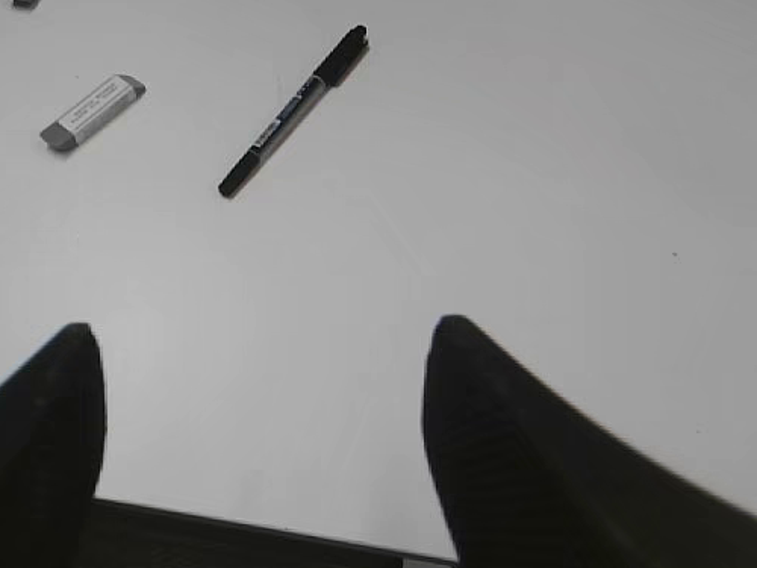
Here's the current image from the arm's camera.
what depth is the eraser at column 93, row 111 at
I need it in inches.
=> about 16.0 inches
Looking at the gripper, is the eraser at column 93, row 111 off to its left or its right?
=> left
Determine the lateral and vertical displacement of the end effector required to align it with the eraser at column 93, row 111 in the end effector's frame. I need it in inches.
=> left by 3.6 inches and down by 1.5 inches
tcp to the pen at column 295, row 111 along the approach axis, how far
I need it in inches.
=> about 11.7 inches
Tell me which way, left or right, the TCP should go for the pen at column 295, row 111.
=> right
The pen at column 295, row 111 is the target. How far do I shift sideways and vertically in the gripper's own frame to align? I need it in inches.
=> right by 0.8 inches and down by 1.6 inches
